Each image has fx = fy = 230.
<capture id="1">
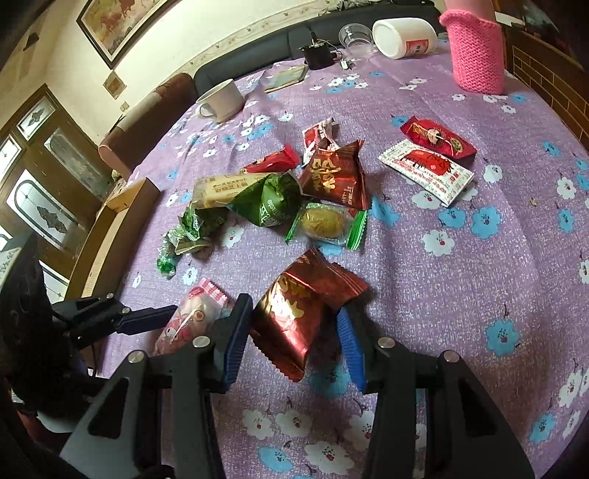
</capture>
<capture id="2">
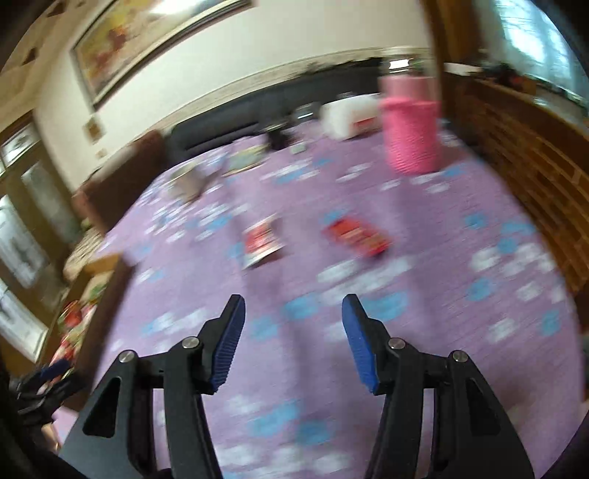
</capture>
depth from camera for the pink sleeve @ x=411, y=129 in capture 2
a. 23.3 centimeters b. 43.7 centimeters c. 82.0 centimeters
a
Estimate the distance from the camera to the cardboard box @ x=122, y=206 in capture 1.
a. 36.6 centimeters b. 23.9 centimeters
a
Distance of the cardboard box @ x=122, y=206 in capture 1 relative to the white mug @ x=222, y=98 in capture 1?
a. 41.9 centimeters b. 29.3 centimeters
b
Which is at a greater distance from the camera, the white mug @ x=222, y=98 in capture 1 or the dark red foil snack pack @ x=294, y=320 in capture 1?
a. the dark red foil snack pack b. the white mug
b
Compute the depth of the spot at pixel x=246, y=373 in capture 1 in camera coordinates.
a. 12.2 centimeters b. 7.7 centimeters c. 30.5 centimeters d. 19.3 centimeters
a
